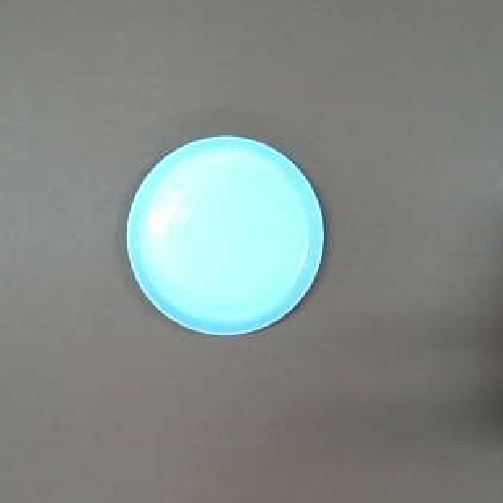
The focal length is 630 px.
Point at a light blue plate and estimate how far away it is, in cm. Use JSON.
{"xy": [226, 231], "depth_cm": 60.0}
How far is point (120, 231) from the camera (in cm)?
61.1
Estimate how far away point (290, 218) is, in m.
0.594
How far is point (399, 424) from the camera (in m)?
0.623
